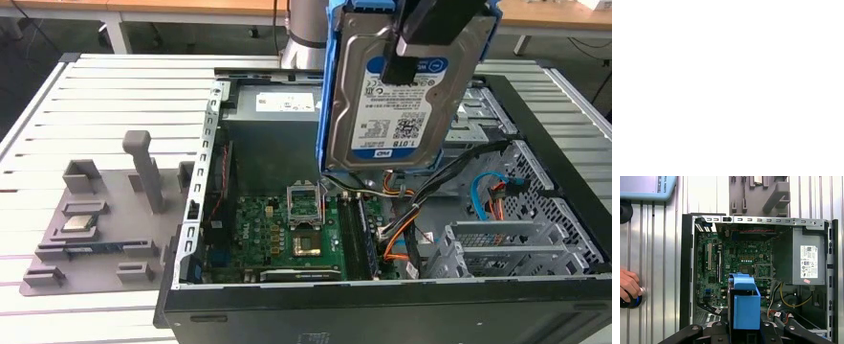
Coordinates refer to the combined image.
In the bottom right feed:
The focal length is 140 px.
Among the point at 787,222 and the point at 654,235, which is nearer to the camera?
the point at 787,222

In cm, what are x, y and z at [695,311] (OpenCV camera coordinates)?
(-10.7, 15.1, 41.4)

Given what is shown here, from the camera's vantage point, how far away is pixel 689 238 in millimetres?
306

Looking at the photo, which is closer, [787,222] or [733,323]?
[733,323]

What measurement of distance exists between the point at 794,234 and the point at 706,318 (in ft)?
1.065

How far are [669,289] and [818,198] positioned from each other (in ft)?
2.056

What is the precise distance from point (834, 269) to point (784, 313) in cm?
19.2

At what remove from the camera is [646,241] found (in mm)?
477

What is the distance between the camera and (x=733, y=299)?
0.374 ft

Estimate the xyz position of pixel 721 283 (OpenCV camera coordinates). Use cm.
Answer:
(-3.1, 7.3, 45.9)

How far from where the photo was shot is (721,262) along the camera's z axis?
1.295 ft

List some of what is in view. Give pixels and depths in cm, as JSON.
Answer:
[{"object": "motherboard", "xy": [735, 263], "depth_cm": 46.5}, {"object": "blue carrier", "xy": [746, 311], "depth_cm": 11.0}]

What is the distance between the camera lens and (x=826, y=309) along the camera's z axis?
32.0cm

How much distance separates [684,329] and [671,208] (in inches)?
18.91

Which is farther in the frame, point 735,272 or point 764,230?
point 735,272

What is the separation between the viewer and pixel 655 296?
0.470 meters

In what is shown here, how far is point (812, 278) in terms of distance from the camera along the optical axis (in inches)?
12.96

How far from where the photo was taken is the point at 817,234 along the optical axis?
33.2cm
